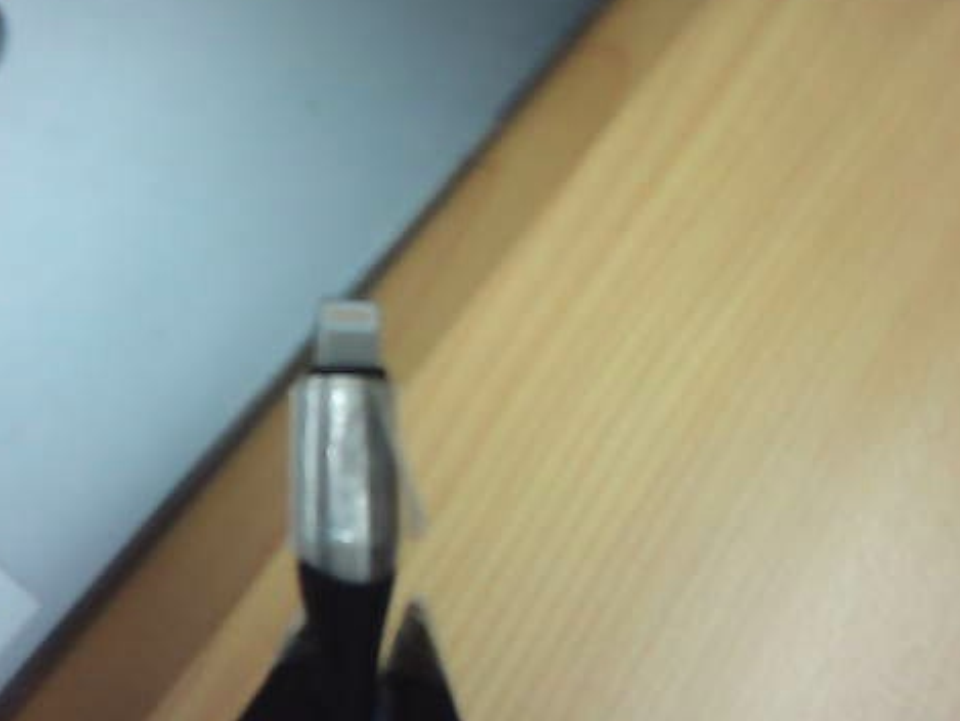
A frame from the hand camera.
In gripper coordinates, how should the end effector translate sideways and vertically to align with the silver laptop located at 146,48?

Left: 6.0 cm, up: 2.2 cm.

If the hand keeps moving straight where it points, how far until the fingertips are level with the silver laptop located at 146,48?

13.9 cm.

